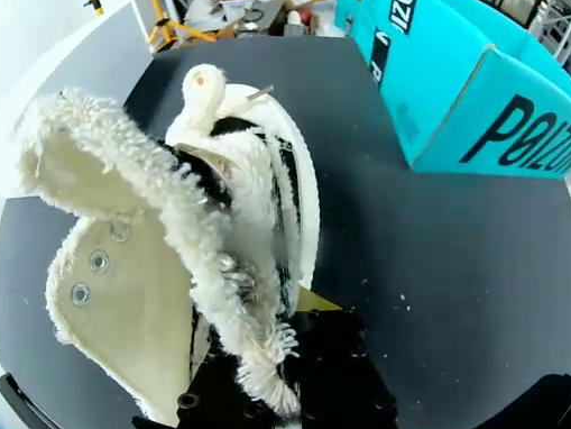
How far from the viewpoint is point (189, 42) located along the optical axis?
154.1 centimetres

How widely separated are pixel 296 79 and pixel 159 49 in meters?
2.016

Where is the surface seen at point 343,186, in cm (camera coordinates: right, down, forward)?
(5.3, -2.5, 21.2)

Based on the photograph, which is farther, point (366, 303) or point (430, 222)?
point (430, 222)

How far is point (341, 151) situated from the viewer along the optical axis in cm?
22.7

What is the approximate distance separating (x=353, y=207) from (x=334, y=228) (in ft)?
0.088

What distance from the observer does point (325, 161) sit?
0.223 m

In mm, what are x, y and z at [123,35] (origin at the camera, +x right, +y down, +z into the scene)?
(-260, -278, 227)

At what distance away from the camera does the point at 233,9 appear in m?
1.412

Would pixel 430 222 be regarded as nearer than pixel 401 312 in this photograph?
No

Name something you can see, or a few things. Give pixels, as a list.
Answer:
- shoe (155, 252)

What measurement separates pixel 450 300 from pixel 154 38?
7.368 ft

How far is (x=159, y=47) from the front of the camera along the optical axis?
4.754ft

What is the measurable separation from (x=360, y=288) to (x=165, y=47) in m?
2.243

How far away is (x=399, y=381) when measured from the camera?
0.467ft

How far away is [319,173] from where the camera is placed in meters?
0.218

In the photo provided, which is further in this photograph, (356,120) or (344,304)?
(356,120)

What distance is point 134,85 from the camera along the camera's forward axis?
300mm
